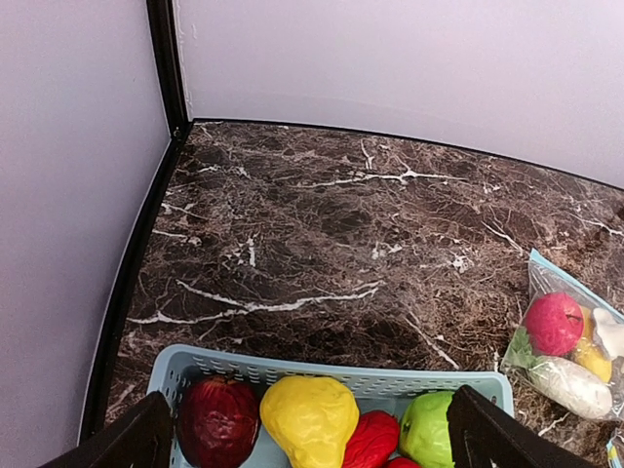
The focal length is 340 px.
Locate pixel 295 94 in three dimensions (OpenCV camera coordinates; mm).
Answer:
(-13, -233, 520)

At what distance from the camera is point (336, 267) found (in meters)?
0.387

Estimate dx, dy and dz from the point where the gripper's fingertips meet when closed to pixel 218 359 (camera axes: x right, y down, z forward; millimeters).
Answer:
(-67, 40, 145)

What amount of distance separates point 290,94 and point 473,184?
0.337m

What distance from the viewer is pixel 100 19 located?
27.1 centimetres

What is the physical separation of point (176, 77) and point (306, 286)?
39.1 centimetres

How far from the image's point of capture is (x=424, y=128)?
55.6 centimetres

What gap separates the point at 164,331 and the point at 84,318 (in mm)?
99

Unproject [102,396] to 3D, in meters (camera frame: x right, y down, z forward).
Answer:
(-0.210, 0.168, 0.279)

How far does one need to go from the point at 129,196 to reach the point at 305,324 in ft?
0.967

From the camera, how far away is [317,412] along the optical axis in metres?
0.213

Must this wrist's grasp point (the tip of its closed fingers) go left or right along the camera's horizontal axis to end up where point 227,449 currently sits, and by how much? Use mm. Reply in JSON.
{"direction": "left", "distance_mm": 60}

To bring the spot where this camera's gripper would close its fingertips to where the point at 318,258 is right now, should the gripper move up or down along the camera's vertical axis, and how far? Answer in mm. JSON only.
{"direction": "up", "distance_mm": 27}

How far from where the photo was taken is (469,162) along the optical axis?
0.530 meters

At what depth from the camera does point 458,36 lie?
16.17 inches

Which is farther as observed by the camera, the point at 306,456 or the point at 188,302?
the point at 188,302

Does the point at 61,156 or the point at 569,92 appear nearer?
the point at 61,156

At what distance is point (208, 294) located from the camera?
352mm

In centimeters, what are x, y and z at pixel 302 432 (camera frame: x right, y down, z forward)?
(-0.1, 13.7, 20.6)

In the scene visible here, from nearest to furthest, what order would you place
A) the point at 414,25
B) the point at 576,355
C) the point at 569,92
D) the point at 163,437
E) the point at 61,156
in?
the point at 163,437 → the point at 61,156 → the point at 576,355 → the point at 414,25 → the point at 569,92

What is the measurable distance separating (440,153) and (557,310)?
331 mm

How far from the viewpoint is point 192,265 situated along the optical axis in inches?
14.63

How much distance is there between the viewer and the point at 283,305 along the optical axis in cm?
35.4

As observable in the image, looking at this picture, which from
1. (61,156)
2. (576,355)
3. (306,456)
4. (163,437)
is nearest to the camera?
(163,437)

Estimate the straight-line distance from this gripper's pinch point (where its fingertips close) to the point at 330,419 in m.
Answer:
0.143

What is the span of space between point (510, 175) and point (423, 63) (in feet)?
0.847
